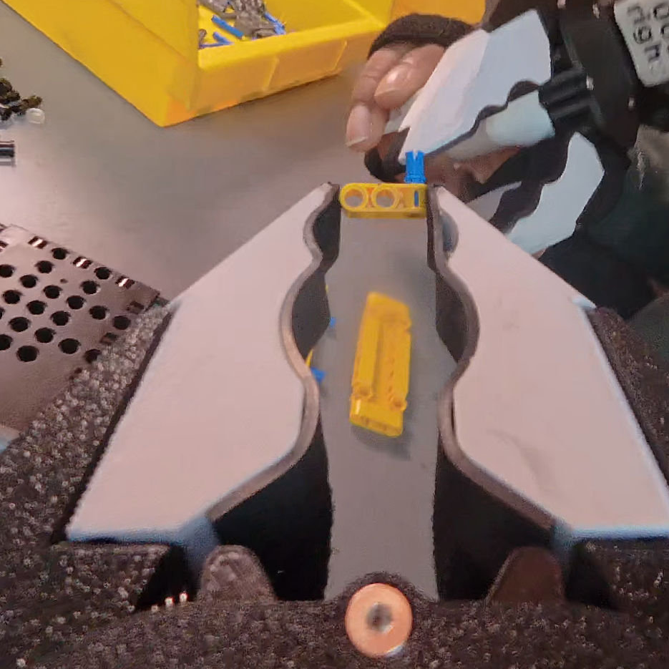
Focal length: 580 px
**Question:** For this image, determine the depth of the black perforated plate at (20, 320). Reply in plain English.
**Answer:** I'd estimate 19.6 cm.

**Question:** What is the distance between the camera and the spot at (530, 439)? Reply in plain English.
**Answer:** 7.4 cm or so.

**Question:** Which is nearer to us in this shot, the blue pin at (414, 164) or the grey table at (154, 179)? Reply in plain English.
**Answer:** The closer one is the blue pin.

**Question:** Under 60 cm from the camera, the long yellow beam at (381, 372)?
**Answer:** Yes.

